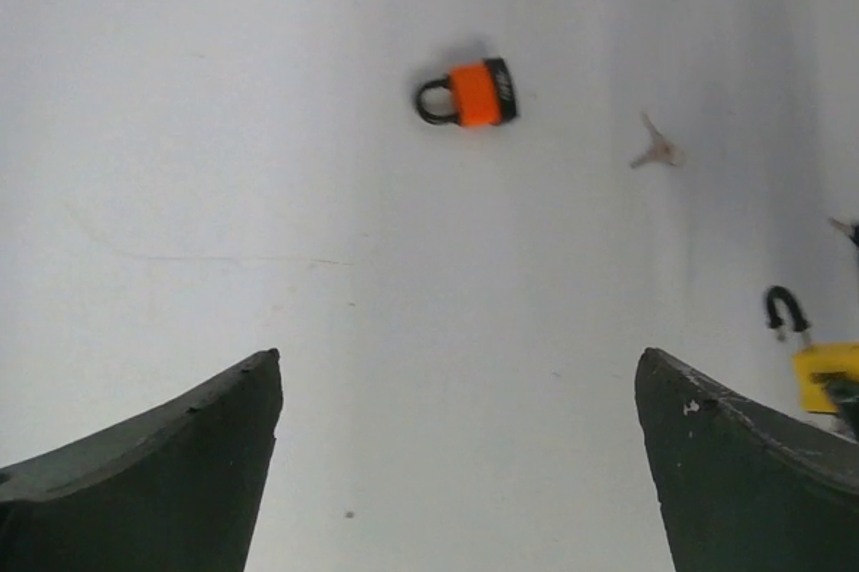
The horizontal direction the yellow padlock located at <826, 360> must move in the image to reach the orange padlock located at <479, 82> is left.
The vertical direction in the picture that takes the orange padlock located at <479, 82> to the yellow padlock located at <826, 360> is down.
